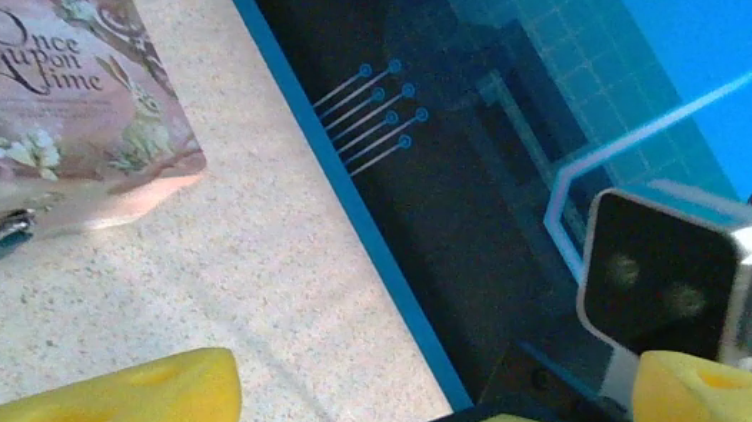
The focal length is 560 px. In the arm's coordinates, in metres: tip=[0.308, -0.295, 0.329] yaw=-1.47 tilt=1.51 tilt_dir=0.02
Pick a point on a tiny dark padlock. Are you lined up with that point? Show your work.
Tiny dark padlock: at (2, 233)
Where the gripper would land, going straight down: below the picture
Offset right in the picture ≈ -0.053 m
Offset up in the picture ≈ 0.176 m
Picture right, in the arm's axes = (cos(yaw), sin(yaw)) = (cos(-1.47), sin(-1.47)) = (0.101, -0.995)
Picture up, in the arm's axes = (-sin(yaw), cos(yaw)) = (0.995, 0.101)
Move = offset right × picture right + offset up × picture up = -0.053 × (0.101, -0.995) + 0.176 × (0.995, 0.101) = (0.170, 0.071) m
Goal = tip + move = (0.308, -0.295) + (0.170, 0.071) = (0.478, -0.224) m
Distance to move = √(0.170² + 0.071²) = 0.184 m
Lined up (within 0.02 m)? 0.184 ≥ 0.02, so no
